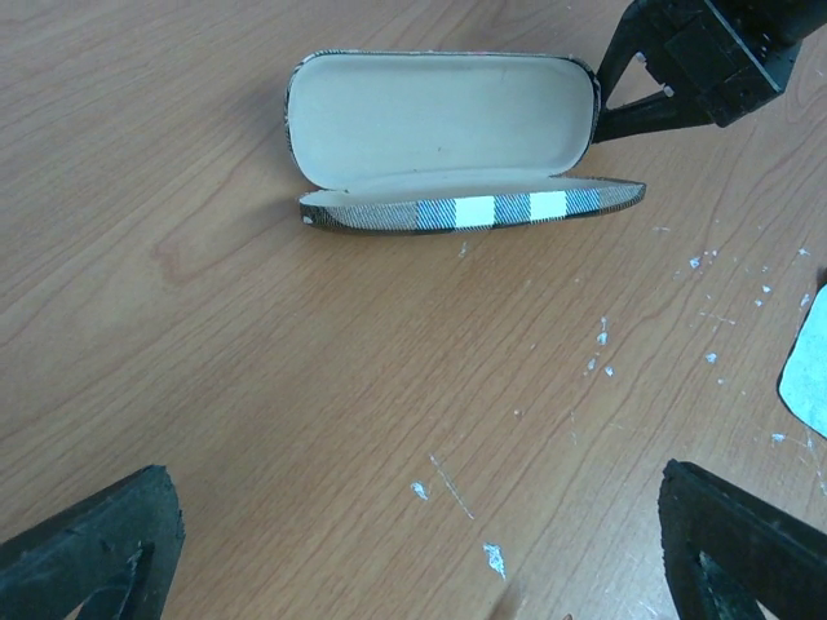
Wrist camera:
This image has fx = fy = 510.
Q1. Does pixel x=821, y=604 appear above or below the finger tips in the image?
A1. below

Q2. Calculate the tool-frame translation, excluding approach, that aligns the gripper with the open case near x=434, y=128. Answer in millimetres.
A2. right 9 millimetres / up 49 millimetres

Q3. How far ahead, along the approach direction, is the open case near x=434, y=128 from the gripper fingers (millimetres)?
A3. around 195 millimetres

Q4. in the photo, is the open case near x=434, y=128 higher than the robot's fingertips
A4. yes

